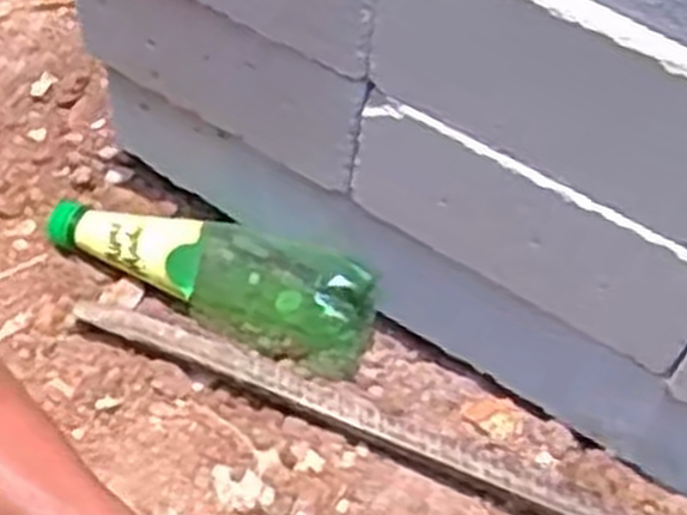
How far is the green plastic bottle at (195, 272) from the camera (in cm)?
67.5
